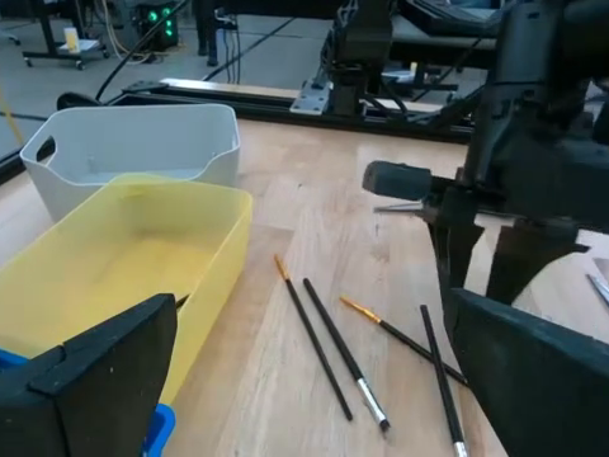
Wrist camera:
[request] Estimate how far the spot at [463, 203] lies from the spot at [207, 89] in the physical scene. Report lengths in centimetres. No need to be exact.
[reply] approximately 58 cm
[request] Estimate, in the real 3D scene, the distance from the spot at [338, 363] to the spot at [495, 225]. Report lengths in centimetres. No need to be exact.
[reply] approximately 26 cm
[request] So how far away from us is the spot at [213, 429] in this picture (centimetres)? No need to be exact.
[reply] approximately 24 cm
